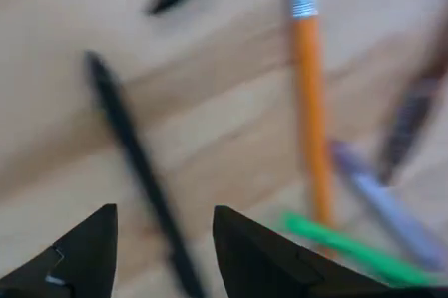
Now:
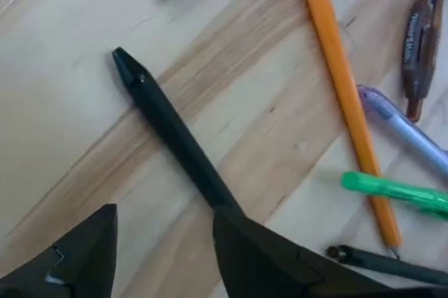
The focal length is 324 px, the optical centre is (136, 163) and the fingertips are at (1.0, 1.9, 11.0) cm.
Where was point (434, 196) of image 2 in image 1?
[374, 255]
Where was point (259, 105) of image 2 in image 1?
[224, 129]
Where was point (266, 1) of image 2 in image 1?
[253, 36]
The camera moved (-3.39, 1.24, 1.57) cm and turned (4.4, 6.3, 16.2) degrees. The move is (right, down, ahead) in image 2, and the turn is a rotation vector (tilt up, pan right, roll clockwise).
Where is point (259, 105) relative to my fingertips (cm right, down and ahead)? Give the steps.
Match in image 1: (224, 129)
Lens distortion: small
With the camera's turn undone = (224, 129) rotated by (-4.4, -6.3, -16.2) degrees = (178, 137)
Disparity in x = 178 − 259 = -81 px
Pixels from centre = 178 − 136 = 42 px
Depth = (focal length × move right − pixels from centre × move ahead) / disparity = (324 × (-3.39) − 42 × 1.57) / (-81) = (-1098.36 − 65.94) / (-81) = -1164.3 / (-81) = 14.4 cm
Right of the camera = (x − centre x) × depth / focal length = (259 − 136) × 14.4 / 324 = 5.5 cm
Down from the camera = (y − centre y) × depth / focal length = (105 − 163) × 14.4 / 324 = -2.6 cm
From the fingertips = (right, down, depth) − fingertips = (5.5, -2.6, 14.4) − (1.0, 1.9, 11.0) = (4.5, -4.5, 3.4) cm
Between the fingers? no
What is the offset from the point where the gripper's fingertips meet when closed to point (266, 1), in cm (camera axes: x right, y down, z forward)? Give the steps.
Match in image 1: (253, 36)
Lens distortion: small
With the camera's turn undone = (253, 36) rotated by (-4.4, -6.3, -16.2) degrees = (178, 46)
Disparity in x = 178 − 266 = -88 px
Pixels from centre = 178 − 136 = 42 px
Depth = (focal length × move right − pixels from centre × move ahead) / disparity = (324 × (-3.39) − 42 × 1.57) / (-88) = (-1098.36 − 65.94) / (-88) = -1164.3 / (-88) = 13.2 cm
Right of the camera = (x − centre x) × depth / focal length = (266 − 136) × 13.2 / 324 = 5.3 cm
Down from the camera = (y − centre y) × depth / focal length = (1 − 163) × 13.2 / 324 = -6.6 cm
From the fingertips = (right, down, depth) − fingertips = (5.3, -6.6, 13.2) − (1.0, 1.9, 11.0) = (4.3, -8.5, 2.2) cm
Between the fingers? no
